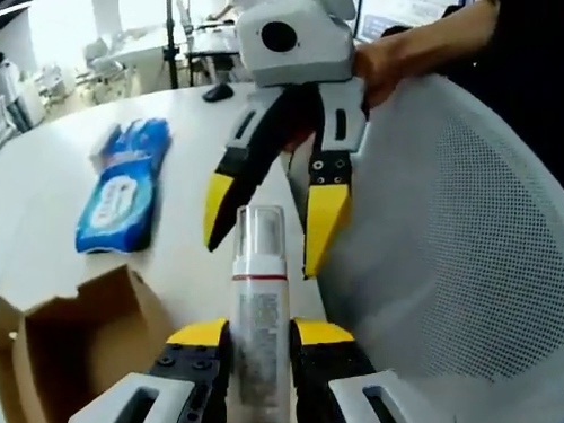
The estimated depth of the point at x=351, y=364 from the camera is 3 in.
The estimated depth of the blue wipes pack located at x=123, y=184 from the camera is 12 in.
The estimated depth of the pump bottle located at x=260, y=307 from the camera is 4 in.
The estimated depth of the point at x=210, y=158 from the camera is 17 in.
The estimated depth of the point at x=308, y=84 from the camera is 6 in.
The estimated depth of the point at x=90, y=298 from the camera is 7 in.
